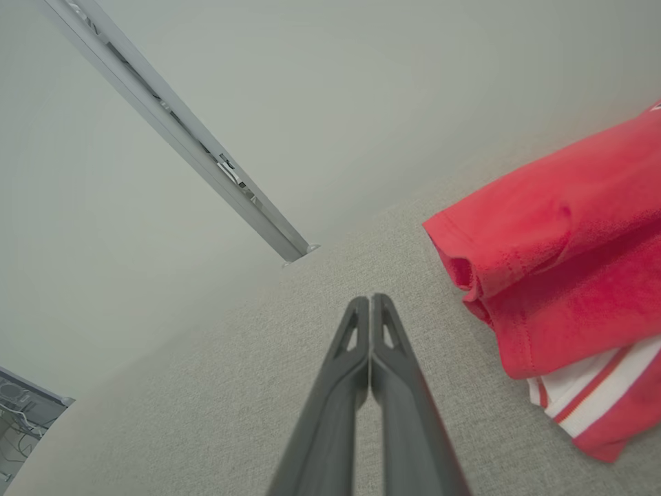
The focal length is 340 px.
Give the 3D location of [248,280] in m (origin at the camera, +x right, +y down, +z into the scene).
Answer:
(-0.200, 0.080, 0.855)

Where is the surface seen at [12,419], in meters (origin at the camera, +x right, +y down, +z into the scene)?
(-1.414, 0.760, 1.541)

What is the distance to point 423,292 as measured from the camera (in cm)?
26.8

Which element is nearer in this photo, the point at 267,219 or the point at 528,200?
the point at 528,200

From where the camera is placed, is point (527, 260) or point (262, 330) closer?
point (527, 260)

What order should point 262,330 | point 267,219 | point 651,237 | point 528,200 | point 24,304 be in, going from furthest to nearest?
point 24,304 > point 267,219 > point 262,330 > point 528,200 > point 651,237

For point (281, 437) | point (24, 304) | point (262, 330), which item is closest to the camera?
point (281, 437)

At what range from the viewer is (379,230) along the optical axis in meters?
0.405

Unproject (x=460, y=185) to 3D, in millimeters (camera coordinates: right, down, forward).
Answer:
(144, -69, 371)

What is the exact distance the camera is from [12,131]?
0.691 metres

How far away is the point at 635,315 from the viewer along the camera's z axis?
0.401ft

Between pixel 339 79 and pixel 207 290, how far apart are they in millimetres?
578

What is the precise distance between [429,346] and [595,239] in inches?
5.09

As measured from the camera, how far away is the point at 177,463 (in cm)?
30.0

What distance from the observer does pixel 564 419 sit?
0.139 metres

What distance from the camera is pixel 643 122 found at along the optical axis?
17.2 centimetres

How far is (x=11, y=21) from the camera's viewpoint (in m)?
0.593

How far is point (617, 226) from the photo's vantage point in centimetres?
12.1

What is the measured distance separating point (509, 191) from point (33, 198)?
3.022 feet

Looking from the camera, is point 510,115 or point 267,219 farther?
point 267,219

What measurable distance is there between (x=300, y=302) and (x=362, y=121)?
16.02 inches

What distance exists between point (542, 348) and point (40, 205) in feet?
3.131

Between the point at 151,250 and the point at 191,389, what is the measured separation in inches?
20.92
